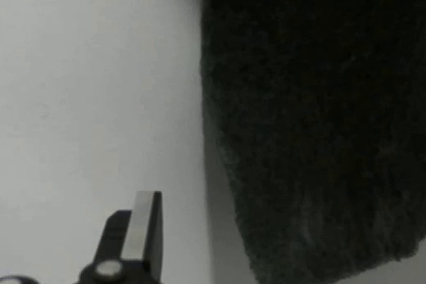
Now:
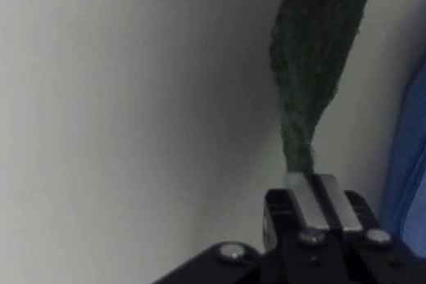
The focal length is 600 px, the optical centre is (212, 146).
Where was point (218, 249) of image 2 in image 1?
on the gripper
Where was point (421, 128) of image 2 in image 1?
out of view
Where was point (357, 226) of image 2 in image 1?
on the gripper
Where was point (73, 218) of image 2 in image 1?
out of view
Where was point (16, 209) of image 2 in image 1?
out of view
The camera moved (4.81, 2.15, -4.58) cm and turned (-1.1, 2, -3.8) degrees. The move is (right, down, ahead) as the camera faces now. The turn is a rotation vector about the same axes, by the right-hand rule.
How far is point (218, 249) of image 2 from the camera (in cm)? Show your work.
Same point in image 1: it moves with the camera, so can't triangulate
Estimated depth ≈ 12.3 cm
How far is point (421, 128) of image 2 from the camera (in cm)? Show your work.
Same point in image 1: out of view, so can't triangulate
Estimated depth ≈ 34.4 cm
